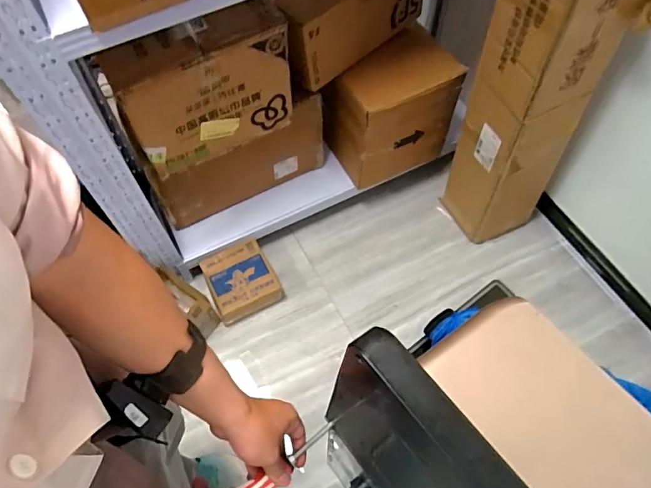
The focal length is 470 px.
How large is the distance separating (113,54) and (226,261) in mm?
683

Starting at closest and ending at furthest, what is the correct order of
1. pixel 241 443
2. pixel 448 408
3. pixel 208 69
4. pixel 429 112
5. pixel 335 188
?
pixel 448 408
pixel 241 443
pixel 208 69
pixel 429 112
pixel 335 188

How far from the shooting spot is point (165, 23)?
78.0 cm

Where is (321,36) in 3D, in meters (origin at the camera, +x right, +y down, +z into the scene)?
(-0.012, -0.503, 1.144)

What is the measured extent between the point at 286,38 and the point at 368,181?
0.579 meters

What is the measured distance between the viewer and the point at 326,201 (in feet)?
5.186

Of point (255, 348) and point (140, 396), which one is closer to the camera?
point (140, 396)

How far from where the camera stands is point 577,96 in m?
1.110

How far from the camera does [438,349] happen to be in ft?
1.258

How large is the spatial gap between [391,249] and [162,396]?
1.232 m

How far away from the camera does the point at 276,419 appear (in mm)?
518

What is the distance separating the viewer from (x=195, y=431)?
4.204ft

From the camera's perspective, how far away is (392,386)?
341mm

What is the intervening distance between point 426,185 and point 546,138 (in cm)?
56.4

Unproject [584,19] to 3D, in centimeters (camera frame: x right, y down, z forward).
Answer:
(48.2, -41.8, 90.7)

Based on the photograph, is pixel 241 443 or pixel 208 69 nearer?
pixel 241 443

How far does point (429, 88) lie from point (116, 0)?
0.845 m

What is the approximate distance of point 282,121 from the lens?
49.07 inches

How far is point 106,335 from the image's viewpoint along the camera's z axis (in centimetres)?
38.5

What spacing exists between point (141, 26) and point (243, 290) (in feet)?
2.742

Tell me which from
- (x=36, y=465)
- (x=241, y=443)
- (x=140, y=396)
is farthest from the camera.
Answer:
(x=241, y=443)

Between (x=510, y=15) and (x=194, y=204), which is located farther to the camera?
(x=194, y=204)

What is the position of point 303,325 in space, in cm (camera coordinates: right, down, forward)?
(-7.1, 26.1, 148.1)
